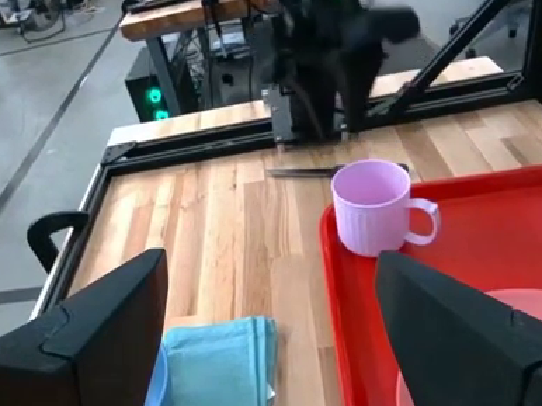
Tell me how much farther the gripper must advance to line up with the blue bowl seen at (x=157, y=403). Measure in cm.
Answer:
21.4
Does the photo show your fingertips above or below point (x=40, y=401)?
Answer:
above
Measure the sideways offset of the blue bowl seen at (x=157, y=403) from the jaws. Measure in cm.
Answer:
8.1 to the left
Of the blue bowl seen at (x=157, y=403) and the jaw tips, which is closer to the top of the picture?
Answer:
the jaw tips
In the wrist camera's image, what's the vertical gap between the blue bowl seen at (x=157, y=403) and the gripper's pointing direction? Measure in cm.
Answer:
25.2 down
